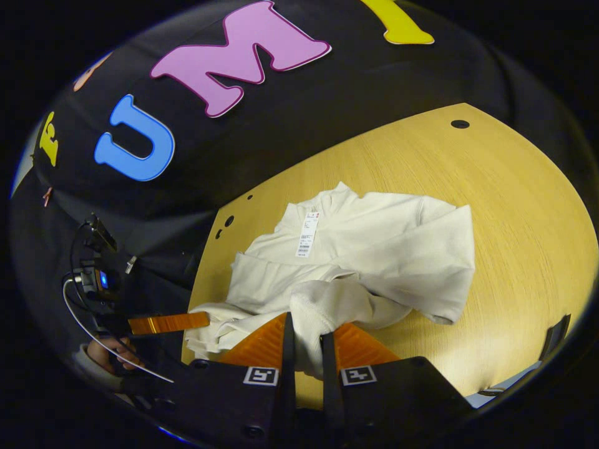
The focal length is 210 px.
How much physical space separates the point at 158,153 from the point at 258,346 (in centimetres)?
66.2

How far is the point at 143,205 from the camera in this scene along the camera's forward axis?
60.6 cm

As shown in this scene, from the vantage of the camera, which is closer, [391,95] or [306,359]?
[306,359]

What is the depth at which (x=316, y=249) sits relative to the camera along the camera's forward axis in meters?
0.413

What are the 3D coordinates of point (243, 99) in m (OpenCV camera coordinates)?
(-0.147, -0.363, 0.402)

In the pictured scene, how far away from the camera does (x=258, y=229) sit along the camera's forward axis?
599 mm

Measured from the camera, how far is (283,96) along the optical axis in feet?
1.353

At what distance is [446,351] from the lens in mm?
158

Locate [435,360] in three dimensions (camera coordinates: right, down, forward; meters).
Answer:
(0.181, 0.207, 0.159)

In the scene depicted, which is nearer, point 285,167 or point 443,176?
point 443,176

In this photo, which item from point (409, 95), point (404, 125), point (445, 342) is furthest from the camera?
point (404, 125)

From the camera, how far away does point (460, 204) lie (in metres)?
0.273

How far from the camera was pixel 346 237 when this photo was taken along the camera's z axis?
1.258 ft

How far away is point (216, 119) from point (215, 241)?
0.499 m

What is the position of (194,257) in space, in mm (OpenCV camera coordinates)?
(-514, 181, 869)

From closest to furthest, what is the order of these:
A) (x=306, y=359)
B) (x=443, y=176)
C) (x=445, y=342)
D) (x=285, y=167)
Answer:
(x=306, y=359) → (x=445, y=342) → (x=443, y=176) → (x=285, y=167)

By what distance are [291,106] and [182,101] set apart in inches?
11.71

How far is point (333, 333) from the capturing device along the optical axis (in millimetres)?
107

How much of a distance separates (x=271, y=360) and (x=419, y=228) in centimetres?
29.9

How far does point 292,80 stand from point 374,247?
1.530 ft

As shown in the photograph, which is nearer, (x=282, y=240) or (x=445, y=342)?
(x=445, y=342)

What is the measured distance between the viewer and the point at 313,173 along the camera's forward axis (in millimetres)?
609

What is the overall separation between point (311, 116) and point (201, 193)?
0.501 meters
